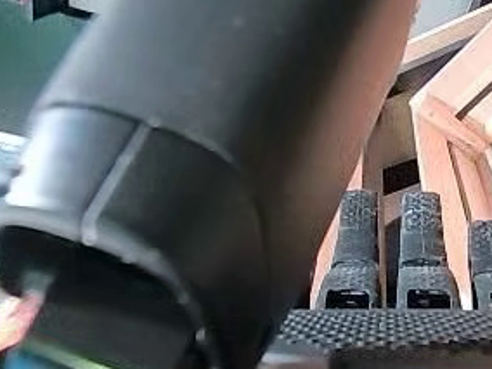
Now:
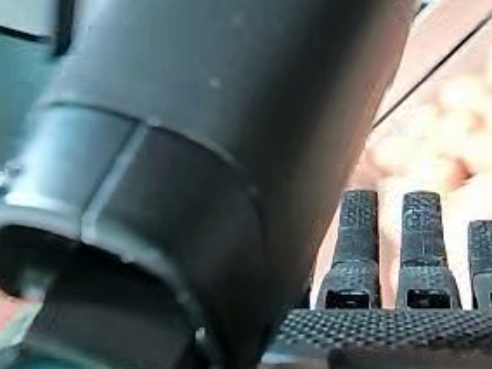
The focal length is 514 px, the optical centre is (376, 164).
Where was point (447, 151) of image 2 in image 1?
out of view
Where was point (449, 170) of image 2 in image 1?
out of view
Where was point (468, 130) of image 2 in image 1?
out of view
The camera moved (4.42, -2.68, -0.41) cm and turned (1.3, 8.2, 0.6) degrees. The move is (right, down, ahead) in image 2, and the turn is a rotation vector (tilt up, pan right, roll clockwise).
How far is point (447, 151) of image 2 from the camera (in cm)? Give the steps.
Match in image 1: out of view, so can't triangulate
Depth by eye ≈ 53.5 cm
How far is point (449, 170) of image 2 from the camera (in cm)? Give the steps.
Match in image 1: out of view, so can't triangulate
Depth by eye ≈ 52.1 cm
